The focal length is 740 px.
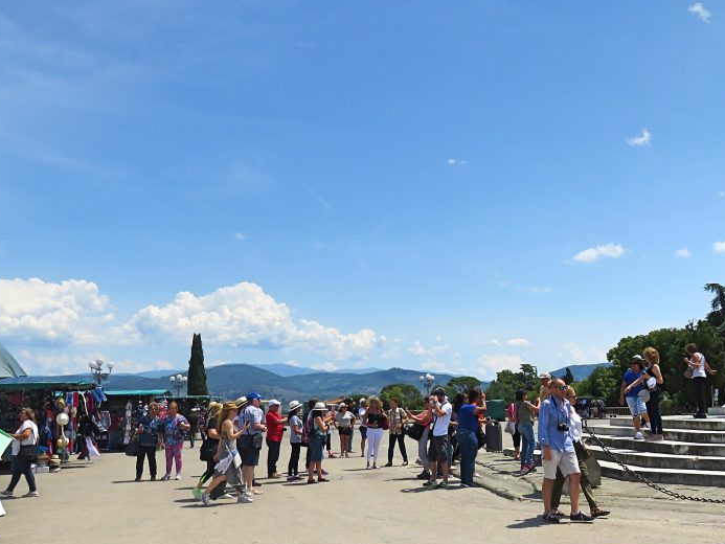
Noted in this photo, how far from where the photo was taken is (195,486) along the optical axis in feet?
46.0

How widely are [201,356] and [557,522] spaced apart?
6079 cm

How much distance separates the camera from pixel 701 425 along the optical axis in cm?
1289

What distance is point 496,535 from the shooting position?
8.00 metres

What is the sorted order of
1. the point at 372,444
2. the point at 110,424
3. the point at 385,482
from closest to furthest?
the point at 385,482, the point at 372,444, the point at 110,424

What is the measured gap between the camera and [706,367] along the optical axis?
1364 cm

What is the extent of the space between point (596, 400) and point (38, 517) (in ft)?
104

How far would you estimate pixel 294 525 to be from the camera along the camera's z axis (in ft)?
30.1

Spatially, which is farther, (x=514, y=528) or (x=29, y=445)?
(x=29, y=445)

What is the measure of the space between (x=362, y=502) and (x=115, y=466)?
1080 cm

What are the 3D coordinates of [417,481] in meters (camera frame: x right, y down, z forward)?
(1.06, 3.98, 13.80)

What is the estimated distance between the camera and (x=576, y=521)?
27.7ft

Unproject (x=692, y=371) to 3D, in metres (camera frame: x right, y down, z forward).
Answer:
(6.21, 1.89, 13.50)

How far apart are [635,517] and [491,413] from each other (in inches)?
886

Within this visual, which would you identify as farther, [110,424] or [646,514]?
[110,424]

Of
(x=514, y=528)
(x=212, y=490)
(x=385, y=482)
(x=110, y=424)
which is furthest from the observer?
(x=110, y=424)

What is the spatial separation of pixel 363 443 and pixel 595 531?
11817mm

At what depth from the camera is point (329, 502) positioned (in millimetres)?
11225

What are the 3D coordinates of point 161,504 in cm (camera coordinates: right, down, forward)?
(-314, 365, 1163)

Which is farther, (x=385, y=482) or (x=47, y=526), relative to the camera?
(x=385, y=482)

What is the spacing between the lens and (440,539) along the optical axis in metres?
7.92

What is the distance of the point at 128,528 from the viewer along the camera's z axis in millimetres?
9380

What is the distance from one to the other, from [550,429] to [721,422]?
19.3 feet
